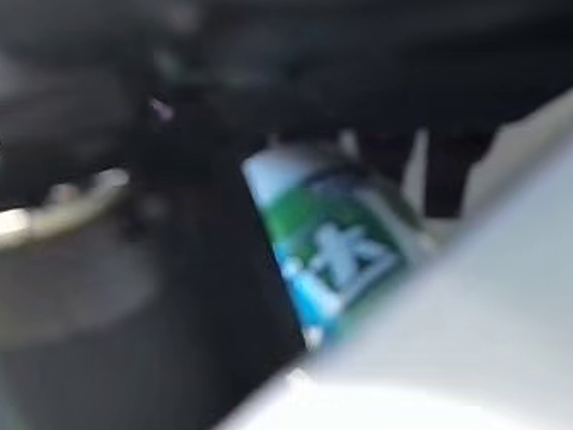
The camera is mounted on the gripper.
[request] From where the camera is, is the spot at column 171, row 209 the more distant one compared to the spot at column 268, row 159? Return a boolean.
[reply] false
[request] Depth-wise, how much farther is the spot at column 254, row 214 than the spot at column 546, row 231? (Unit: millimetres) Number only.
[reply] 27
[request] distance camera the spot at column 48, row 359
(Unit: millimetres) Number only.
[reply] 60
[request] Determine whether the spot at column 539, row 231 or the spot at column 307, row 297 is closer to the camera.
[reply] spot at column 539, row 231
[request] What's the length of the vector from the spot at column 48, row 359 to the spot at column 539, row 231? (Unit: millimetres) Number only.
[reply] 53
